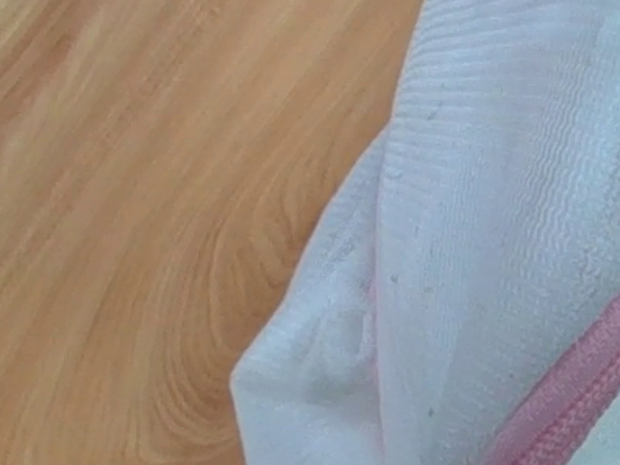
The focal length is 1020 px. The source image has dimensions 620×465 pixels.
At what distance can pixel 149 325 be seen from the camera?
28.6 centimetres

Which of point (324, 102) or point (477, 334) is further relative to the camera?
point (324, 102)

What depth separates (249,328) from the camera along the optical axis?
0.276 m

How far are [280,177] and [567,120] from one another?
178 millimetres

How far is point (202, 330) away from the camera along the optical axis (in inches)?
11.04

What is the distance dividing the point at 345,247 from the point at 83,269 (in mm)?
85

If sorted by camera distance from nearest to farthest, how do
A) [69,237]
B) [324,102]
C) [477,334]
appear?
[477,334] → [324,102] → [69,237]

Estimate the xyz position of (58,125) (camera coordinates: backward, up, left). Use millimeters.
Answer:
(-299, 28, 68)

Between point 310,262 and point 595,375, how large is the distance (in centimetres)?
16.0

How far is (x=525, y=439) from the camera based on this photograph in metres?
0.099

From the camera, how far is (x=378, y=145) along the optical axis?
261 millimetres

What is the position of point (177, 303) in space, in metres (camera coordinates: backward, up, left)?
(-0.283, -0.020, 0.035)

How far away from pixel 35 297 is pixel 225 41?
89mm

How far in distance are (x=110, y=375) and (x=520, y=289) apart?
0.206 meters

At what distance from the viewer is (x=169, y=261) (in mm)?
285

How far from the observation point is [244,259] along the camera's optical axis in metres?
0.278

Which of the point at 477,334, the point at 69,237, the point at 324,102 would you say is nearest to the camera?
the point at 477,334

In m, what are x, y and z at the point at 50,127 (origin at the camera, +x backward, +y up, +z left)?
(-0.300, 0.028, 0.070)

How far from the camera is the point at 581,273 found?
9.7cm

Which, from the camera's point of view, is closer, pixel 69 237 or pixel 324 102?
pixel 324 102

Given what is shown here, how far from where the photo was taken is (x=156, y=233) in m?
0.287

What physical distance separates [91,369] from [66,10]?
0.324ft

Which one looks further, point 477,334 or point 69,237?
point 69,237
